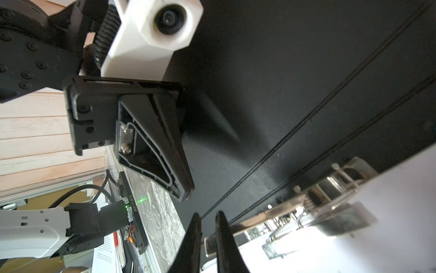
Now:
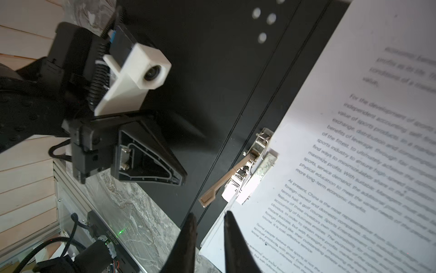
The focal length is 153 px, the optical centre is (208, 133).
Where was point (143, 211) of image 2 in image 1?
[158, 194]
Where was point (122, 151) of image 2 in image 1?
[121, 130]
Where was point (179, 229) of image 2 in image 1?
[185, 231]
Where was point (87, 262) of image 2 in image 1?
[107, 217]
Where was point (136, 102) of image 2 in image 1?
[157, 69]
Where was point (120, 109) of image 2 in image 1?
[134, 75]
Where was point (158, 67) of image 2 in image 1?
[180, 10]
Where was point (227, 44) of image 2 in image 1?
out of view
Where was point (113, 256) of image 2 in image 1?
[130, 220]
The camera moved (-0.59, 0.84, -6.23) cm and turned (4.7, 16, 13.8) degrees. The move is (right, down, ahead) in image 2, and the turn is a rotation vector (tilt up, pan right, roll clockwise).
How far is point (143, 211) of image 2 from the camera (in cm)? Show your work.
In image 1: (158, 194)
Lens distortion: small, but non-square pixels can throw off triangulation
Depth ≈ 29.1 cm
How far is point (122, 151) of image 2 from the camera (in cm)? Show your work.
In image 1: (121, 130)
Lens distortion: small
With the camera's turn undone = (121, 130) rotated by (-4.7, -16, -13.8) degrees = (55, 175)
Parallax in x = 55 − 122 = -67 px
Pixels from centre = 55 − 208 = -153 px
Depth = (focal length × move right − pixels from centre × move ahead) / parallax = (153 × (-0.59) − (-153) × (-6.23)) / (-67) = (-90.27 − 953.19) / (-67) = -1043.46 / (-67) = 15.6 cm
